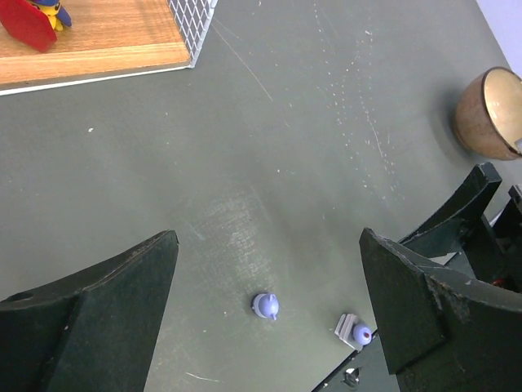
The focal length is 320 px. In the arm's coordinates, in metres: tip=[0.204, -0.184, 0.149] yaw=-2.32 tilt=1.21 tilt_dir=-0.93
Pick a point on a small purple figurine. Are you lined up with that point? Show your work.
Small purple figurine: pixel (265, 304)
Spot straight below the gripper: (200, 262)
Gap right in the image ≈ 0.052 m
Gap up in the image ≈ -0.032 m
Image right, in the arm's axes = (cos(yaw), sin(yaw)) = (cos(-2.32), sin(-2.32)) = (-0.681, -0.732)
Image up, in the arm's axes = (-sin(yaw), cos(yaw)) = (0.732, -0.681)
Move = gap right × image right + gap up × image up = 0.052 × (-0.681, -0.732) + (-0.032) × (0.732, -0.681) = (-0.059, -0.016) m
New position = tip + move = (0.204, -0.184) + (-0.059, -0.016) = (0.145, -0.200) m
Length of the move = √((-0.059)² + (-0.016)²) = 0.061 m
Lined up (within 0.02 m)? 0.061 ≥ 0.02, so no
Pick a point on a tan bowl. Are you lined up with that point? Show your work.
Tan bowl: pixel (488, 116)
Spot straight below the gripper: (200, 262)
Gap right in the image ≈ 0.331 m
Gap up in the image ≈ 0.186 m
Image right, in the arm's axes = (cos(yaw), sin(yaw)) = (cos(-2.32), sin(-2.32)) = (-0.681, -0.732)
Image up, in the arm's axes = (-sin(yaw), cos(yaw)) = (0.732, -0.681)
Move = gap right × image right + gap up × image up = 0.331 × (-0.681, -0.732) + 0.186 × (0.732, -0.681) = (-0.089, -0.369) m
New position = tip + move = (0.204, -0.184) + (-0.089, -0.369) = (0.115, -0.553) m
Length of the move = √((-0.089)² + (-0.369)²) = 0.380 m
Lined up (within 0.02 m)? 0.380 ≥ 0.02, so no
